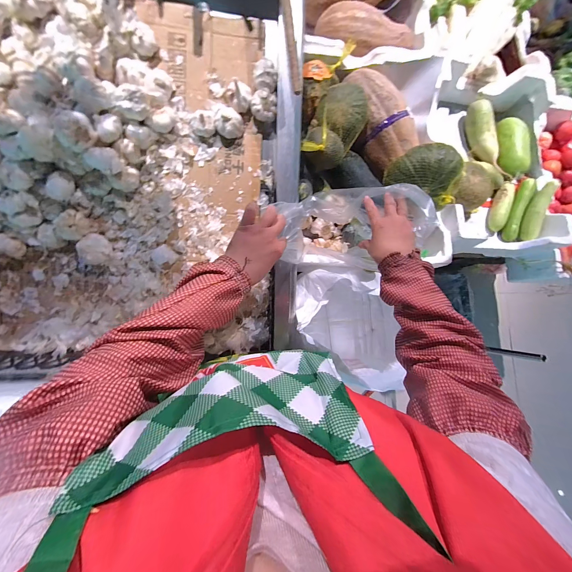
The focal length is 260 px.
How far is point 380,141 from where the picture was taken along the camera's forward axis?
2.307ft

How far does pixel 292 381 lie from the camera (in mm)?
259

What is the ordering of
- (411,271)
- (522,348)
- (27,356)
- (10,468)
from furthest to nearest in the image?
(522,348) → (27,356) → (411,271) → (10,468)

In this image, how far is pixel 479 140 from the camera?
86.5 centimetres

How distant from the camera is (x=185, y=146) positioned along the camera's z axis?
57.6 cm

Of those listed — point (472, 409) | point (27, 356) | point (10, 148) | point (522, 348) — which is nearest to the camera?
point (472, 409)

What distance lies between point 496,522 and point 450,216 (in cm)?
70.5

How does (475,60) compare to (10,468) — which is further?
(475,60)

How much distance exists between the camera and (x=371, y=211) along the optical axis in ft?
1.609

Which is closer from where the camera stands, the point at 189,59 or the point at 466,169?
the point at 189,59

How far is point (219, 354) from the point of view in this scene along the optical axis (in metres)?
0.576

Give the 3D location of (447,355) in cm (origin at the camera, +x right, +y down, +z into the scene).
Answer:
(21.4, 9.1, 34.5)

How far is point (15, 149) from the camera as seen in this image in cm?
47.1

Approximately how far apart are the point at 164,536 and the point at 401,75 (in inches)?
41.32

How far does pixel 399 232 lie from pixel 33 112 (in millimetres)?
717

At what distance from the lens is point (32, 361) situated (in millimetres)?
520

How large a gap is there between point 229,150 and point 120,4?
34.8 cm

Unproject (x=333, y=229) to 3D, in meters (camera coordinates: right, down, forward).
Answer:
(0.127, -0.153, 0.697)

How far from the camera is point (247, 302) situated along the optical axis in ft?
1.933

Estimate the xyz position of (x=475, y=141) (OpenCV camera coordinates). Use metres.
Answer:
(0.642, -0.488, 0.875)

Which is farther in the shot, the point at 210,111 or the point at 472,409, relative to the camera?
the point at 210,111

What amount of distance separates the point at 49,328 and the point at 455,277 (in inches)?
58.92

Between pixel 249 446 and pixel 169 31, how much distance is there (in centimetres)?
78.8
